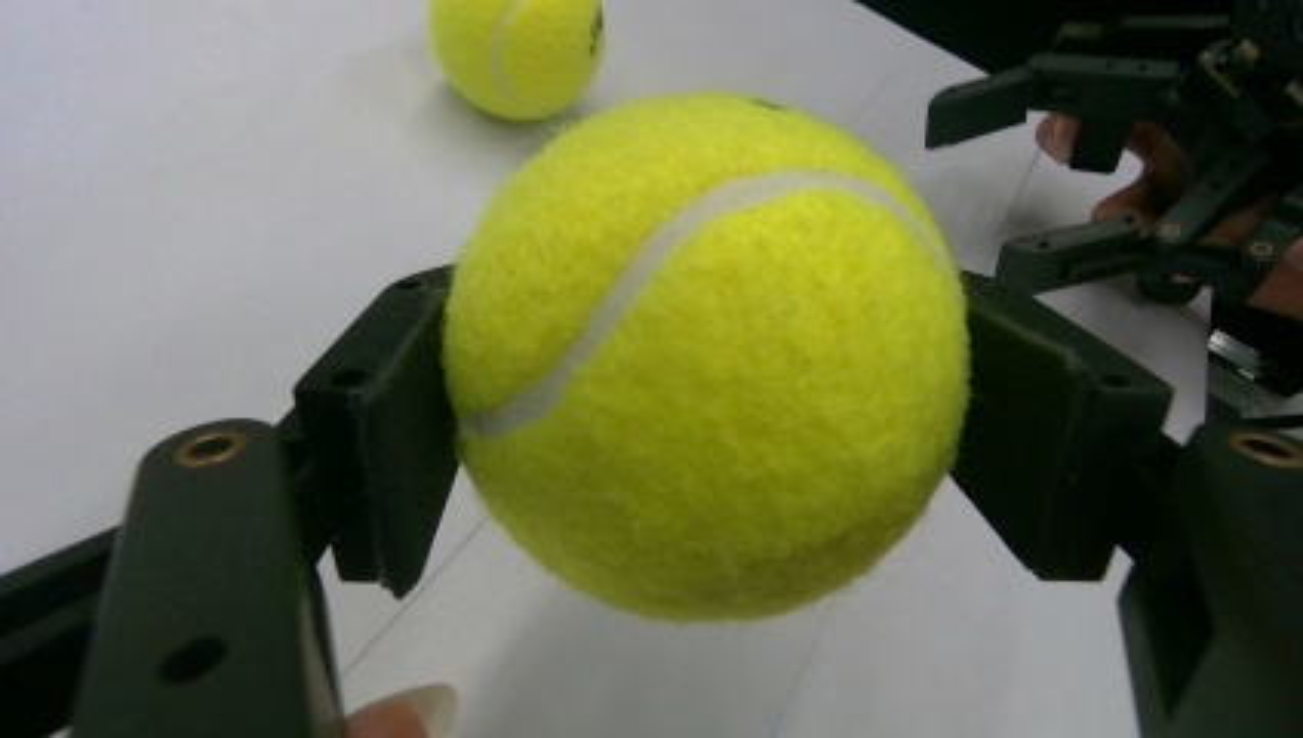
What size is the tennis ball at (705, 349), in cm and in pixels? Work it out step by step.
Actual size ≈ 6.2 cm
Edge pixels: (705, 96), (705, 619)
Apparent size = 619 − 96 = 523 px
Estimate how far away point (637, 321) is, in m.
0.07
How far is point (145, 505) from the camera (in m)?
0.06
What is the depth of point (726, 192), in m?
0.07
